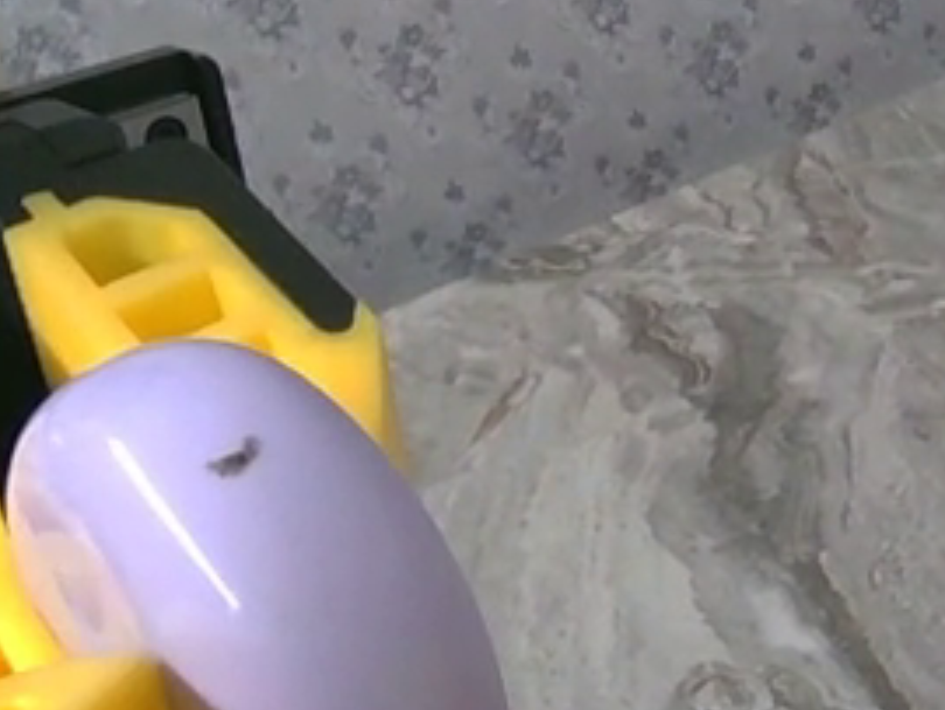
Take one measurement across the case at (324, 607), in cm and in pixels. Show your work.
Physical span ≈ 2.0 cm
Opposite edges: (172, 695), (443, 540)
Span in the image = √((443 - 172)² + (695 - 540)²) = 312 px
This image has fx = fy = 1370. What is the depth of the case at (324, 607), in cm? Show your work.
Distance from the camera = focal length · physical span / span in the image = 1370 · 2.0 / 312 = 8.8 cm
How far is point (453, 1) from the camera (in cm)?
73.0
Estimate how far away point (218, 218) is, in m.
0.155
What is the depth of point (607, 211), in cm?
82.7
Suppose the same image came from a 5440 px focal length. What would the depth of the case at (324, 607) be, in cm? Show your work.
Distance from the camera = focal length · physical span / span in the image = 5440 · 2.0 / 312 = 34.9 cm
